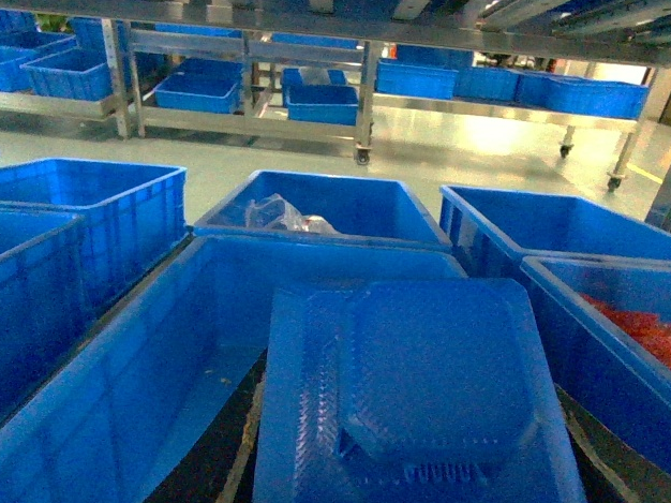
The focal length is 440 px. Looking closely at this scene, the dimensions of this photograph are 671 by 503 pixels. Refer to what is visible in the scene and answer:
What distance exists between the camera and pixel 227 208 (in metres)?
0.698

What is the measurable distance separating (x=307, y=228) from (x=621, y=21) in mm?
610

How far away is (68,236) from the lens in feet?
1.810

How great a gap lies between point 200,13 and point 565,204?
2.895ft

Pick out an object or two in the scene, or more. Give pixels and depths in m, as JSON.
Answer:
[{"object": "empty blue bin", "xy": [133, 359], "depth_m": 0.340}]

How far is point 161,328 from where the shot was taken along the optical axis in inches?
15.60

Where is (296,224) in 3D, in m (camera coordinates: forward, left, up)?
(0.779, 0.070, 0.048)

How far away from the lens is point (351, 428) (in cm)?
6.1

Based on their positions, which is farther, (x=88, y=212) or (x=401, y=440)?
(x=88, y=212)

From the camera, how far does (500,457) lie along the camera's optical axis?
6.0 centimetres

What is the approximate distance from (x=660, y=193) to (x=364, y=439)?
103.7 cm

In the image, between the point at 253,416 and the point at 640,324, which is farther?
the point at 640,324

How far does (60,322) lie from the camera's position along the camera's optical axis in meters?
0.544

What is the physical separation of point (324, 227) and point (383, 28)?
1.281 feet

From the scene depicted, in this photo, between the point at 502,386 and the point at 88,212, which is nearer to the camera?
the point at 502,386

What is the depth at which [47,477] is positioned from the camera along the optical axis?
24.0cm

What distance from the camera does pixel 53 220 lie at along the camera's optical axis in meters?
0.585

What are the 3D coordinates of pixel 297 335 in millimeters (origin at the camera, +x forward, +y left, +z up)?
(68, 6, -13)
